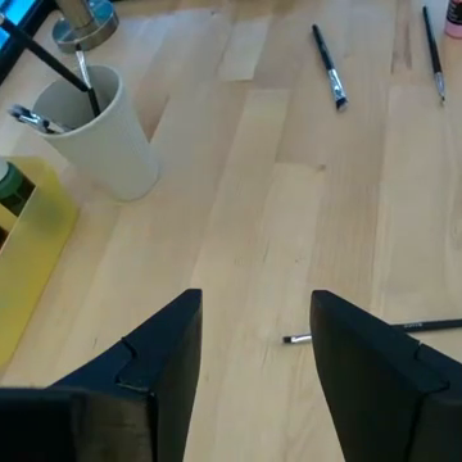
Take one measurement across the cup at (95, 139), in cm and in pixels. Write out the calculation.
Actual size ≈ 6.7 cm
Edge pixels: (62, 154), (137, 122)
Size in the image = √((137 − 62)² + (154 − 122)²) = 82 px
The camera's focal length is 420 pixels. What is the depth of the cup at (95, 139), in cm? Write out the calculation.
Distance = focal length × actual size / size in the image = 420 × 6.7 / 82 = 34.3 cm
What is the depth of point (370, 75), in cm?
40.8
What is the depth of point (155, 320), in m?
0.084
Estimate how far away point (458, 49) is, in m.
0.394
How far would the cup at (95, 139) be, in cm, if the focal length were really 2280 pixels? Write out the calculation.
Distance = focal length × actual size / size in the image = 2280 × 6.7 / 82 = 186.3 cm
